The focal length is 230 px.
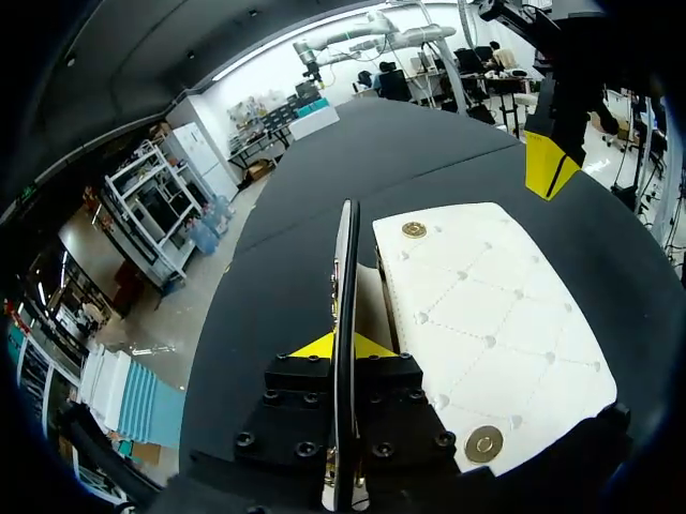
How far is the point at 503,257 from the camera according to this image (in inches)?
4.87

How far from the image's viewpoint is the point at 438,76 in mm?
3548

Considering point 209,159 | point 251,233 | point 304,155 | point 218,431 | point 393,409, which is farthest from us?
point 209,159

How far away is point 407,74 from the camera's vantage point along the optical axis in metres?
3.663

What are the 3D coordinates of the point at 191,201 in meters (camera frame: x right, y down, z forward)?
(-2.607, -0.915, 3.207)

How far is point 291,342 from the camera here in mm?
241

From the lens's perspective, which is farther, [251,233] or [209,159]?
[209,159]

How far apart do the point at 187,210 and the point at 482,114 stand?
416.2 centimetres

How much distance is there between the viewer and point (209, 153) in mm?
3935

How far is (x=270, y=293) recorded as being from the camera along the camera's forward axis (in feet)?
1.039

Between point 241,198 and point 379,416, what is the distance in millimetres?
4765

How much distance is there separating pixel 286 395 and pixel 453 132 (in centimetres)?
62.4

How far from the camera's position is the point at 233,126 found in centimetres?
433.8

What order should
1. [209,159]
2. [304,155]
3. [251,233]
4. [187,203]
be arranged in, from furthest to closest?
[209,159] > [187,203] > [304,155] > [251,233]

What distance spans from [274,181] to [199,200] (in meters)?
3.753

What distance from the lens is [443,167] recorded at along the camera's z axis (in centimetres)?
36.9

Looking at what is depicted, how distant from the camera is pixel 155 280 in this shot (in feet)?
7.840

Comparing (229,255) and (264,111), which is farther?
(264,111)

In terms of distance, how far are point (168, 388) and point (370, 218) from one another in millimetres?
1756

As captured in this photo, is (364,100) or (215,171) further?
(215,171)

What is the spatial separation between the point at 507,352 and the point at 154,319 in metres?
3.669

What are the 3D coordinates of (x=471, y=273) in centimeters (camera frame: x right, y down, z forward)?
(7.8, 1.1, 12.3)

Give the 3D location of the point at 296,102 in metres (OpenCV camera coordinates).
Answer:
(-1.004, -3.311, 4.044)
